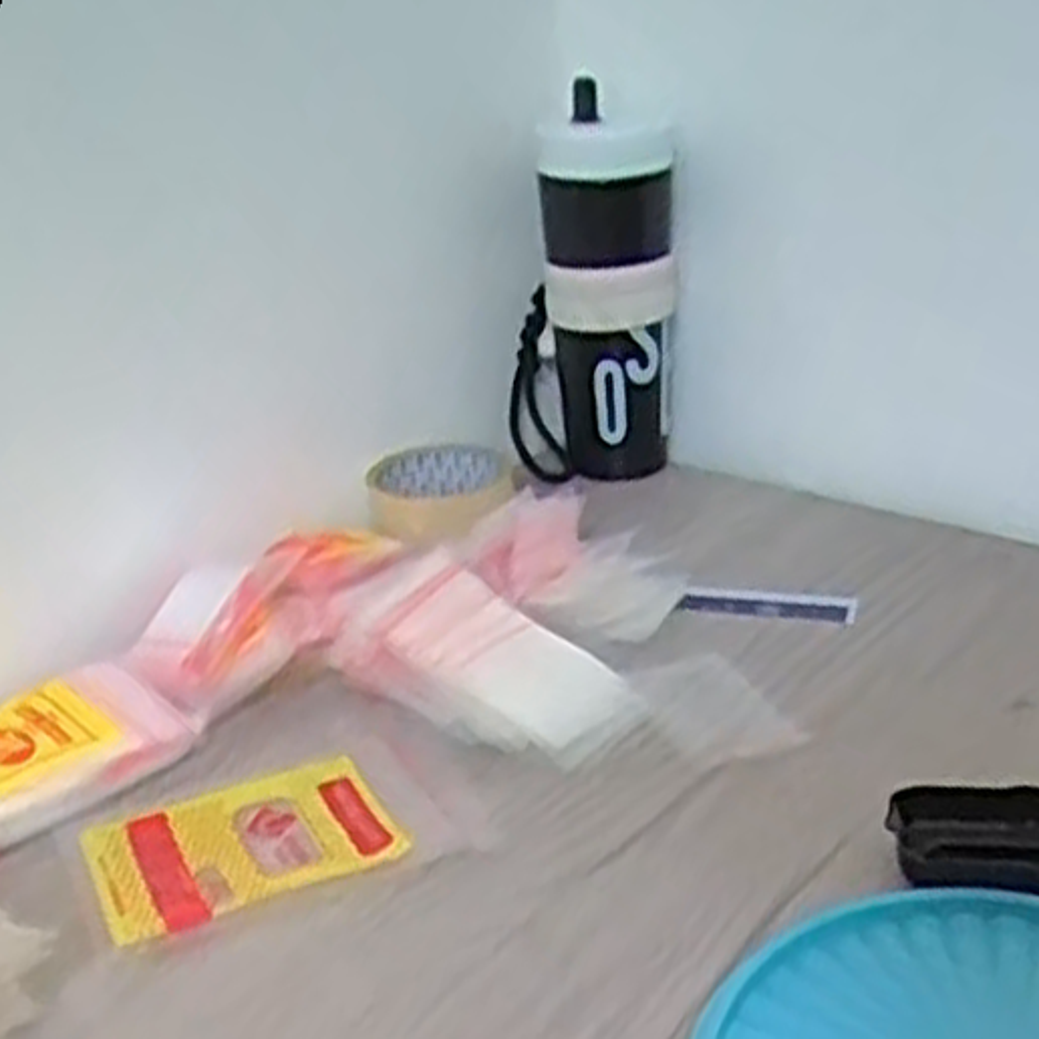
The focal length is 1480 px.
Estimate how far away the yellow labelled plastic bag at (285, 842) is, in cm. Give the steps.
Edges: (93, 891), (464, 779)
Physical size ≈ 17.0 cm
Apparent size = sqrt((464 - 93)^2 + (891 - 779)^2) = 388 px
Depth = focal length * physical size / apparent size = 1480 * 17.0 / 388 = 64.8 cm
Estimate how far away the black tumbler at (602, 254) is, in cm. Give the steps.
Edges: (586, 74), (565, 482)
Physical size ≈ 24.9 cm
Apparent size = sqrt((586 - 565)^2 + (482 - 74)^2) = 409 px
Depth = focal length * physical size / apparent size = 1480 * 24.9 / 409 = 90.1 cm
